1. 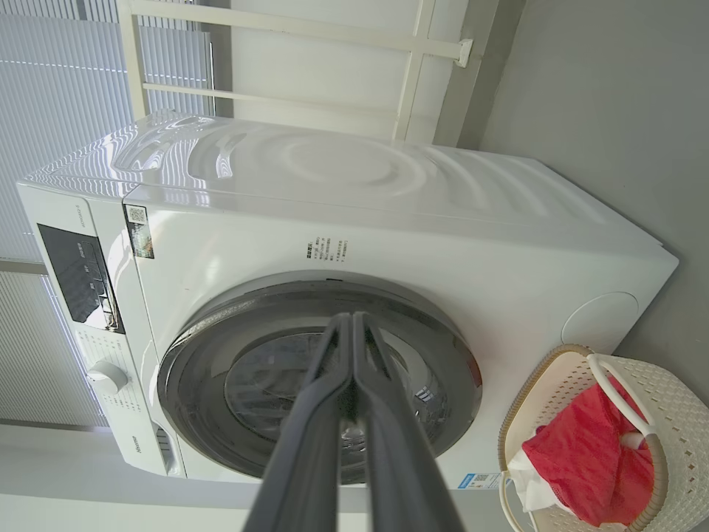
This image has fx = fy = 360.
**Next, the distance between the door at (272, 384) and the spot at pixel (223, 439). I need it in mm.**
The 3D distance between the door at (272, 384) and the spot at pixel (223, 439) comes to 127 mm.

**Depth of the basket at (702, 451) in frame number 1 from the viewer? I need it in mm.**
The z-distance from the camera to the basket at (702, 451) in frame number 1 is 347 mm.

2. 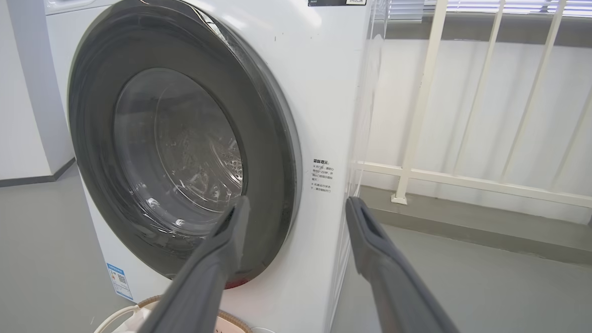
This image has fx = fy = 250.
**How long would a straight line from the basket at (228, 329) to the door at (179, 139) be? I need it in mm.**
A straight line from the basket at (228, 329) to the door at (179, 139) would be 404 mm long.

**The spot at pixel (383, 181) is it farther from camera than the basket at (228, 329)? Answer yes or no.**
yes

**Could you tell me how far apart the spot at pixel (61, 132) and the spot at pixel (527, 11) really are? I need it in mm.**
The actual distance between the spot at pixel (61, 132) and the spot at pixel (527, 11) is close to 2526 mm.

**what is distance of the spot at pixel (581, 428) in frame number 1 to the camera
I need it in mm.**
The estimated depth of the spot at pixel (581, 428) in frame number 1 from the camera is 471 mm.

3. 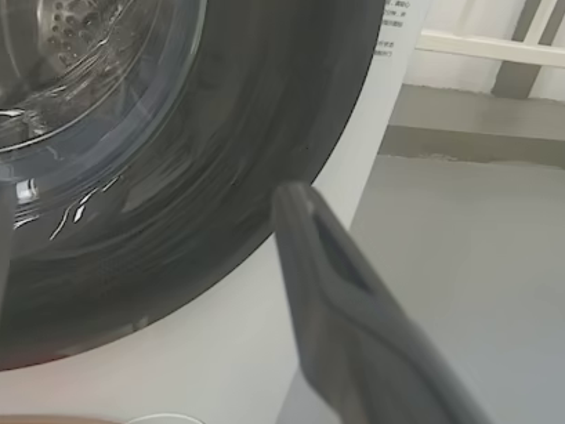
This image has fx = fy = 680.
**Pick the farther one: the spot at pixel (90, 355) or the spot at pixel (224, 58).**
Looking at the spot at pixel (90, 355) and the spot at pixel (224, 58), the one further back is the spot at pixel (90, 355).

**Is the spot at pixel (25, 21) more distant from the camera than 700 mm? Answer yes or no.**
no

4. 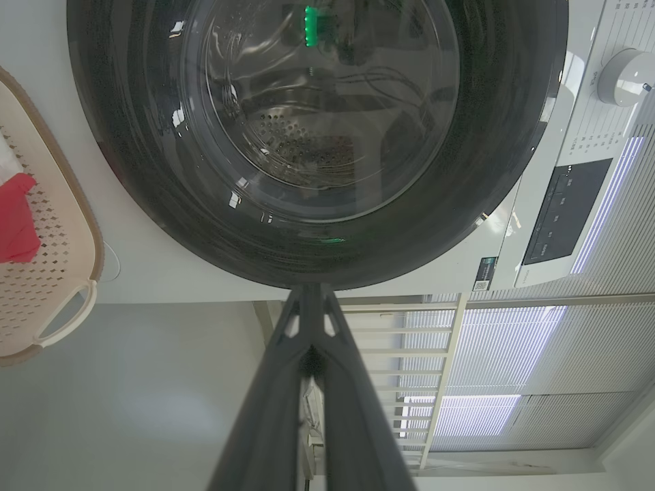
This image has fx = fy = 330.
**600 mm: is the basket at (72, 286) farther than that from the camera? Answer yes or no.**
no

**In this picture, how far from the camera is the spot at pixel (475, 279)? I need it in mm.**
The spot at pixel (475, 279) has a depth from the camera of 478 mm.

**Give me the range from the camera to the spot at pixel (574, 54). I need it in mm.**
The image puts the spot at pixel (574, 54) at a depth of 343 mm.

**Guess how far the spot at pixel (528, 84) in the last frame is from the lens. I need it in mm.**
In camera coordinates, the spot at pixel (528, 84) in the last frame has a depth of 322 mm.

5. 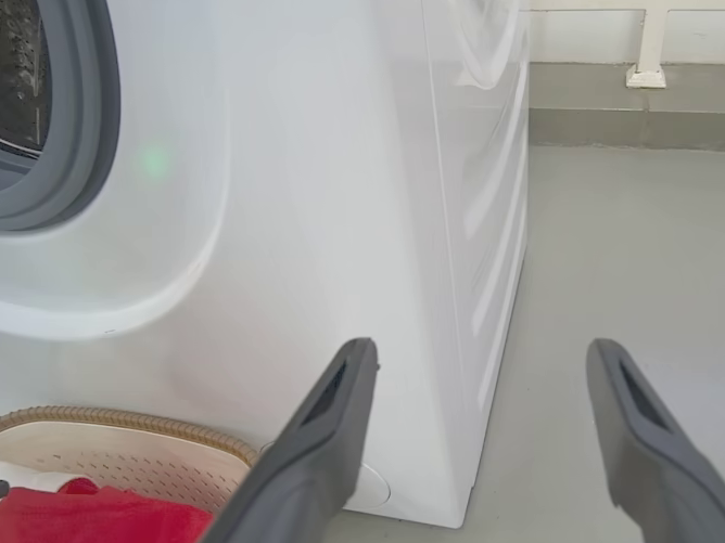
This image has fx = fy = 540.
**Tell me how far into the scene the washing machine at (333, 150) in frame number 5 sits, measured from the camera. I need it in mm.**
Along the camera's viewing axis, the washing machine at (333, 150) in frame number 5 is 237 mm out.

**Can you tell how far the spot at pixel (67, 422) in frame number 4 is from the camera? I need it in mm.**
Measured from the camera, the spot at pixel (67, 422) in frame number 4 is 558 mm away.

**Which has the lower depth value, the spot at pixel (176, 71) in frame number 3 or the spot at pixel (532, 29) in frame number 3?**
Between the spot at pixel (532, 29) in frame number 3 and the spot at pixel (176, 71) in frame number 3, the nearer to the camera turns out to be the spot at pixel (176, 71) in frame number 3.

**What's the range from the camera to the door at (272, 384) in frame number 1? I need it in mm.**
The door at (272, 384) in frame number 1 is at a depth of 572 mm.

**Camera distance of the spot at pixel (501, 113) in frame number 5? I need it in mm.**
The depth of the spot at pixel (501, 113) in frame number 5 is 457 mm.

